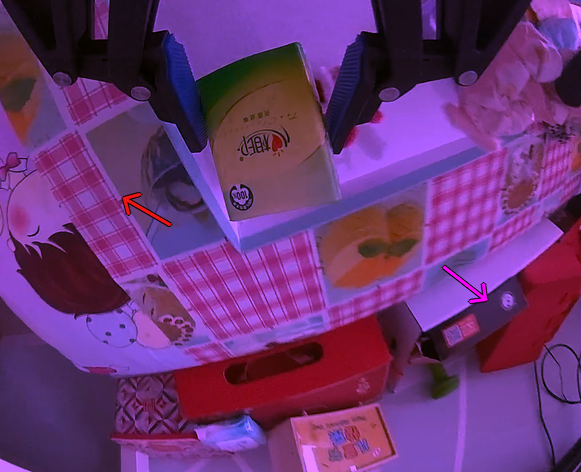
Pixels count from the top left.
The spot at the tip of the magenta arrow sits 337 mm from the camera.
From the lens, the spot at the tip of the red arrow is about 165 mm away.
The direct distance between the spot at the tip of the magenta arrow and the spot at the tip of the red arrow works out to 460 mm.
